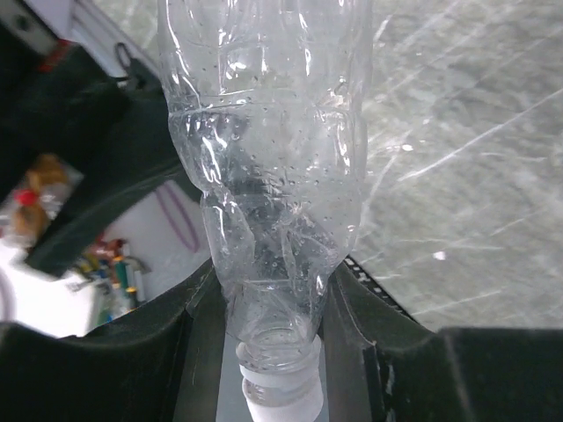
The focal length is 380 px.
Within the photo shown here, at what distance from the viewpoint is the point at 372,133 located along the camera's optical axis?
37.3cm

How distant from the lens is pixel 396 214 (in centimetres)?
37.6

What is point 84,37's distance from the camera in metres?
0.670

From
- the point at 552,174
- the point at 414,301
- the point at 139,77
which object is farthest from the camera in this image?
the point at 139,77

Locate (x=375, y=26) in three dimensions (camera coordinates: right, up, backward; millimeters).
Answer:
(86, 169, -346)

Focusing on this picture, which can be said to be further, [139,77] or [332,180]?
[139,77]

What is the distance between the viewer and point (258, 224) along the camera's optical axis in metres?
0.110

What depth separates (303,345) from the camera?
0.124 m

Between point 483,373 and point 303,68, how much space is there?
94 millimetres

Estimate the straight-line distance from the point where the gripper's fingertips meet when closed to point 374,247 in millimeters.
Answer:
271

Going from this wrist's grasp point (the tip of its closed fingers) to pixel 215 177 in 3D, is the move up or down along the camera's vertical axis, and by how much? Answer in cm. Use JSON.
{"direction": "up", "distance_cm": 2.8}

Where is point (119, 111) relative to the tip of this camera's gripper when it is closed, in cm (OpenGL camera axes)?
(-8.2, 7.0, -5.0)

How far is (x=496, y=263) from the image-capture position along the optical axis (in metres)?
0.327

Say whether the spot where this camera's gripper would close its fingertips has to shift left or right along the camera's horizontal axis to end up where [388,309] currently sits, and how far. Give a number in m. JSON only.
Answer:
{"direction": "right", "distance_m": 0.026}

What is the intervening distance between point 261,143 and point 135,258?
27.15 inches

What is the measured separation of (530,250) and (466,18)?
0.195m

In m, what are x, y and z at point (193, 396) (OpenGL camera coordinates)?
(-0.020, -0.041, -0.085)

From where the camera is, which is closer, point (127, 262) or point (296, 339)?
point (296, 339)

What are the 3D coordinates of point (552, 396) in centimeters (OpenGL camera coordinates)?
(2.1, -1.4, -2.9)

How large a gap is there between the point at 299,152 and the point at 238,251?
0.034m

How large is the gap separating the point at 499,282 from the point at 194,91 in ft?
1.061

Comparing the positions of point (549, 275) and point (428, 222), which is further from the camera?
point (428, 222)

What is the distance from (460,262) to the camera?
34.7 centimetres

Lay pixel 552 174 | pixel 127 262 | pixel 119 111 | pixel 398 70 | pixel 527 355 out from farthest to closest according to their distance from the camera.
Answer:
pixel 127 262 → pixel 398 70 → pixel 552 174 → pixel 119 111 → pixel 527 355

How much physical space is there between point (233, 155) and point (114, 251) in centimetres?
72.3

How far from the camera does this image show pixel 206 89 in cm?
10.8

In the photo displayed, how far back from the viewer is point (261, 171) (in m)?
0.107
